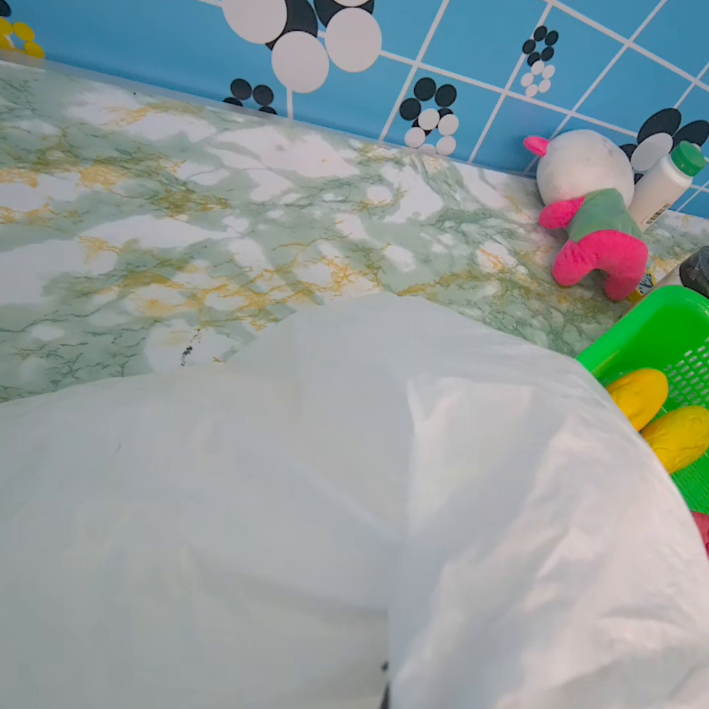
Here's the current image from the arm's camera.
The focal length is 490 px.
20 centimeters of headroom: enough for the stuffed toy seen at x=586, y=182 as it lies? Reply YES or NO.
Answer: YES
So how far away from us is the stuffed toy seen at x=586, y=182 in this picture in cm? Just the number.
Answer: 53.8
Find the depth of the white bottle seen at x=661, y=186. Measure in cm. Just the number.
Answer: 59.1
